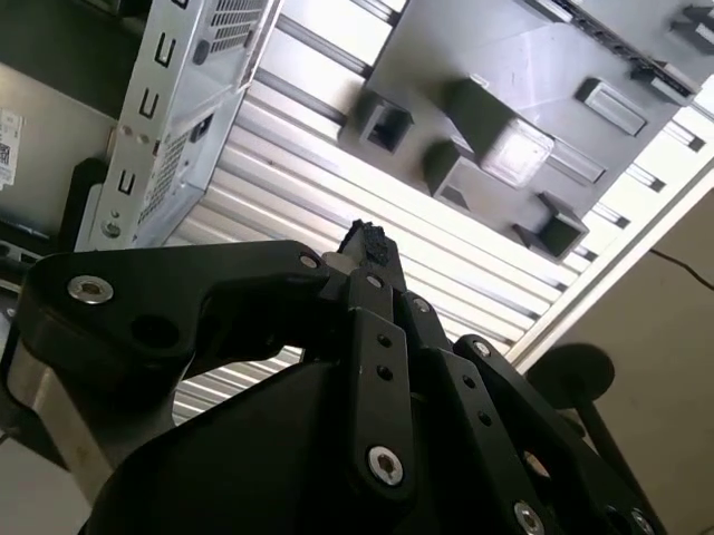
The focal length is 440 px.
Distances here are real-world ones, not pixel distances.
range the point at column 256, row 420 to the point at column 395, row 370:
2.8cm.
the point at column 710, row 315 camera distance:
147.1cm.
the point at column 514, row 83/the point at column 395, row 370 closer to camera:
The point at column 395, row 370.
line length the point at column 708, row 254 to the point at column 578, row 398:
62.0cm.
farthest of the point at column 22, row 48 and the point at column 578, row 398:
The point at column 578, row 398.
